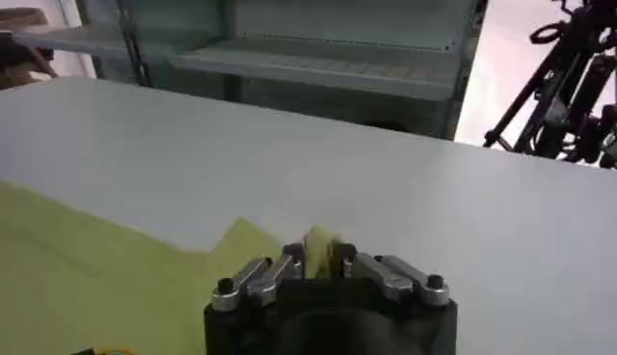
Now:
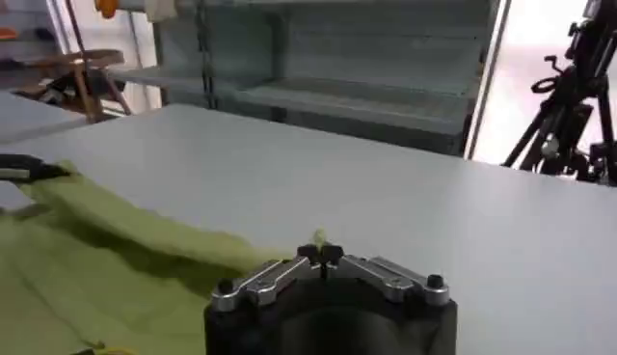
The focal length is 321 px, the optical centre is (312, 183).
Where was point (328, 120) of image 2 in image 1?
[290, 86]
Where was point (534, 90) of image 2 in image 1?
[533, 40]
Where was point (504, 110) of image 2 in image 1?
[494, 67]
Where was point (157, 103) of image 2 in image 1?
[93, 74]
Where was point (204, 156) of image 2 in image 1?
[69, 164]
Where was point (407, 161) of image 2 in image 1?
[388, 155]
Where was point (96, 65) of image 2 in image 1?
[10, 27]
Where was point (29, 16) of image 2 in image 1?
out of view
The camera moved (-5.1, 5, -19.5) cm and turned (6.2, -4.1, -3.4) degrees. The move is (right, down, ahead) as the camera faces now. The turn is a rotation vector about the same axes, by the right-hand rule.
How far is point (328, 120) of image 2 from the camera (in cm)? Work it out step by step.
In image 1: (290, 86)
Lens distortion: small
Without the rotation = (290, 86) rotated by (-6.2, 4.1, 3.4) degrees = (318, 123)
Disparity in x = 318 - 328 = -10 px
Pixels from centre = 318 - 312 = 6 px
Depth = (focal length * move right - pixels from centre * move ahead) / disparity = (321 * (-5.1) - 6 * (-19.5)) / (-10) = (-1637.1 - (-117)) / (-10) = -1520.1 / (-10) = 152.0 cm
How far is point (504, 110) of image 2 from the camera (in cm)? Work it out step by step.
In image 1: (494, 67)
Lens distortion: small
Without the rotation = (494, 67) rotated by (-6.2, 4.1, 3.4) degrees = (525, 112)
Disparity in x = 525 - 504 = 21 px
Pixels from centre = 525 - 312 = 213 px
Depth = (focal length * move right - pixels from centre * move ahead) / disparity = (321 * (-5.1) - 213 * (-19.5)) / 21 = (-1637.1 - (-4153.5)) / 21 = 2516.4 / 21 = 119.8 cm
